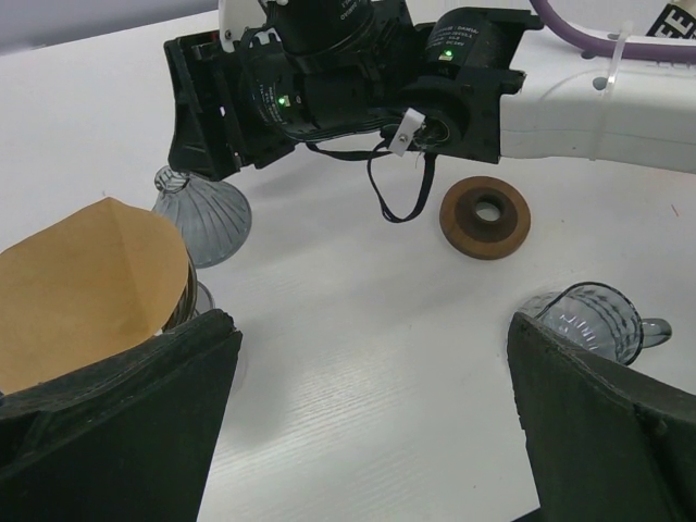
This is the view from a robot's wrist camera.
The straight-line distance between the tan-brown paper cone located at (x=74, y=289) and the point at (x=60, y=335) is 2.7 cm.
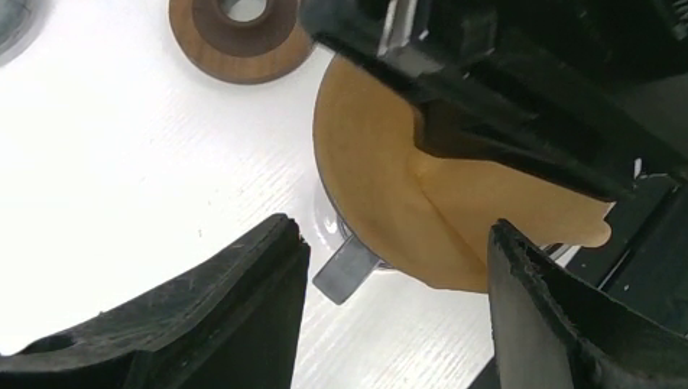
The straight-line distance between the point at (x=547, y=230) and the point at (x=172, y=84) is 30.8 cm.
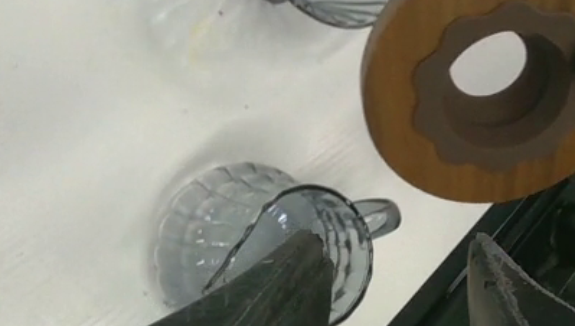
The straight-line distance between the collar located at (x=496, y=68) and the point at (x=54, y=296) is 37.7 cm.
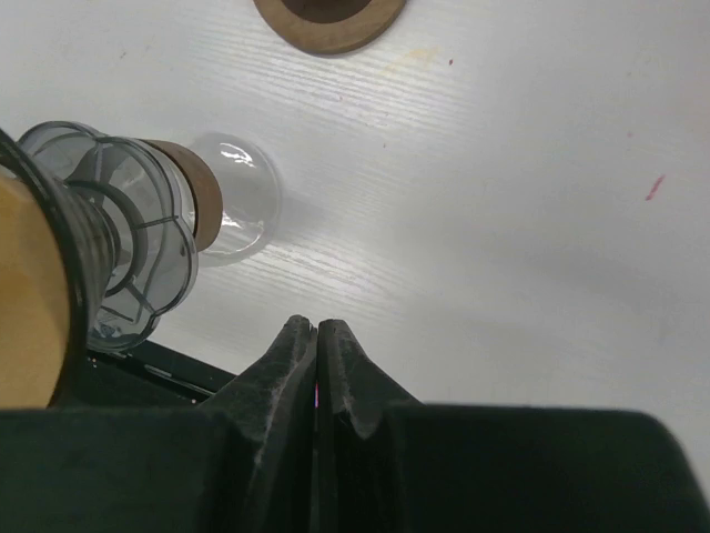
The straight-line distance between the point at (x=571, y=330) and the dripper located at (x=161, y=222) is 25.5 cm.
